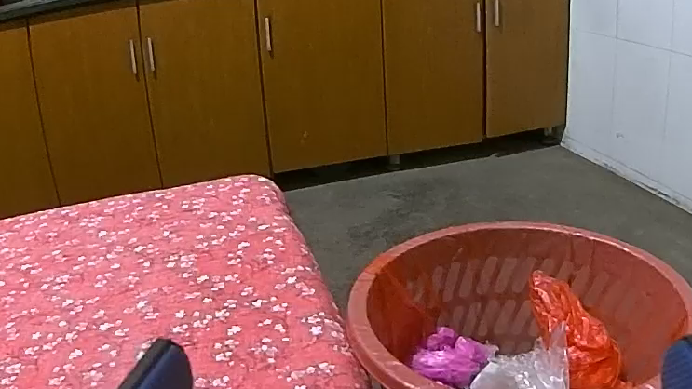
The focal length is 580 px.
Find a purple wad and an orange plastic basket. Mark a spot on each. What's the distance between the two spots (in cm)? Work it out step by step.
Purple wad: pixel (452, 353), depth ≈ 50.4 cm
Orange plastic basket: pixel (657, 306), depth ≈ 47.1 cm
Difference across the image ≈ 18.5 cm
Depth difference = 50.4 - 47.1 = 3.3 cm
Distance = sqrt(difference across the image^2 + depth difference^2) = sqrt(18.5^2 + 3.3^2) = 18.8 cm
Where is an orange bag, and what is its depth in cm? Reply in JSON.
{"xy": [582, 334], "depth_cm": 48.8}
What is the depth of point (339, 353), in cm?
38.5
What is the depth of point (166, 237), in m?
0.548
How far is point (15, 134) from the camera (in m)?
1.497
